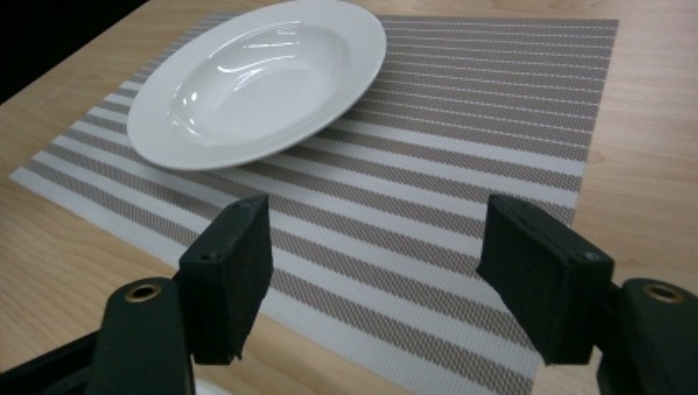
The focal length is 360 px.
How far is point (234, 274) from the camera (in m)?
0.07
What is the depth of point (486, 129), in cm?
23.4
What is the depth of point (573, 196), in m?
0.19
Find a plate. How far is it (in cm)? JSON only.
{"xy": [254, 78], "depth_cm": 32.6}
